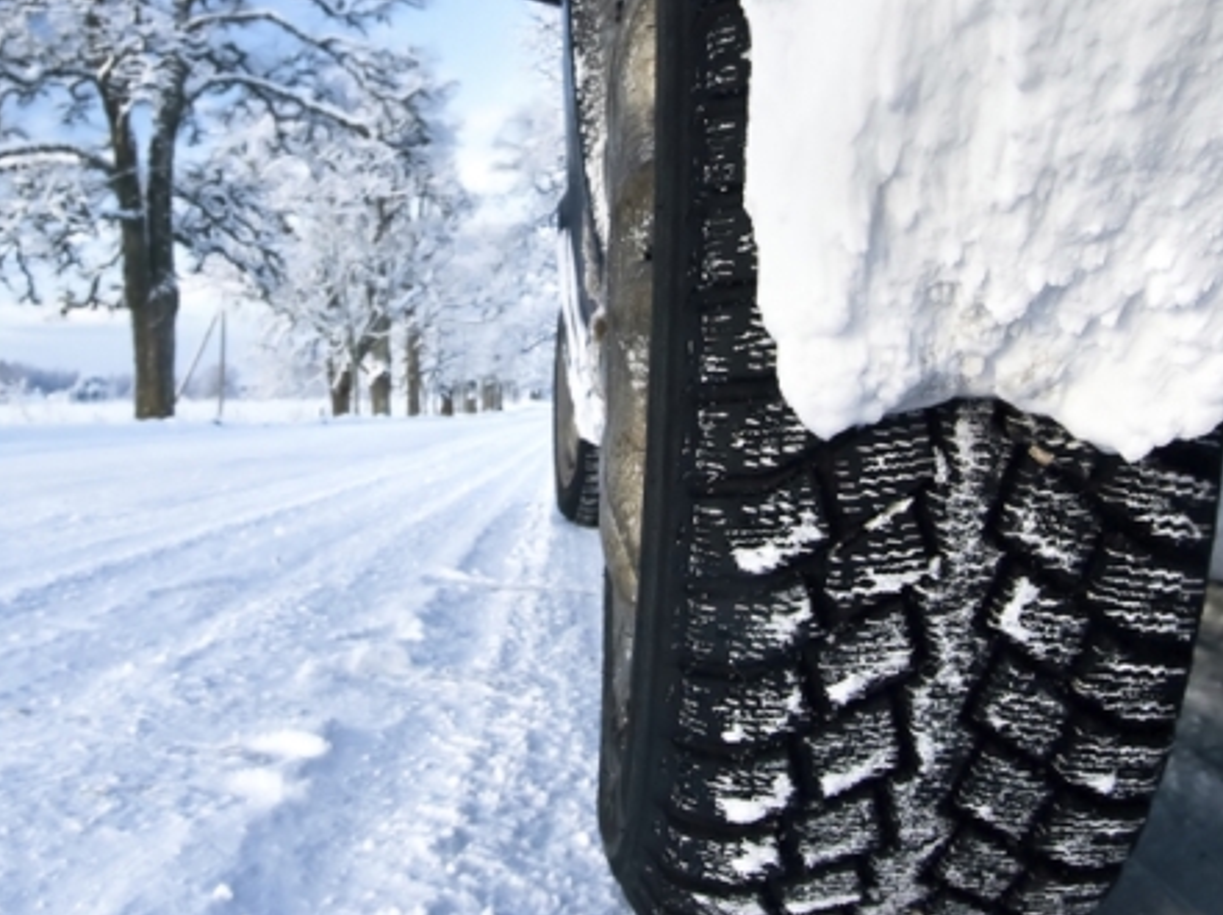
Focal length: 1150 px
Work out how far the dark rubber tire at x=572, y=450 is from the camera's viewpoint. Answer in m. Answer in a sentence. Answer: Judging by eye, the dark rubber tire at x=572, y=450 is 3.42 m from the camera.
If I drew a straight line from the dark rubber tire at x=572, y=450 to pixel x=1102, y=300, how long would it be in m? Answer in a sentence. Answer: The dark rubber tire at x=572, y=450 and pixel x=1102, y=300 sit about 1.91 m from each other.
depth from camera for pixel x=1035, y=705
Answer in m. Answer in a sentence. Answer: In this image, the depth of pixel x=1035, y=705 is roughly 1.73 m.
Depth to pixel x=1121, y=145, please. Answer in m. Answer in a sentence. Answer: Relative to the camera, pixel x=1121, y=145 sits at a depth of 1.60 m.
Tell me the distance between the camera and pixel x=911, y=575. Answer in m. Answer in a sentence. Answer: In this image, the depth of pixel x=911, y=575 is roughly 1.71 m.
how far is it pixel x=1035, y=705 to pixel x=1121, y=145
Answer in m. Answer in a sentence. Answer: Pixel x=1035, y=705 and pixel x=1121, y=145 are 0.82 m apart.
How far is pixel x=1102, y=300 from where the picture was taken in m? Answer in a sentence. Answer: The picture puts pixel x=1102, y=300 at a depth of 1.63 m.
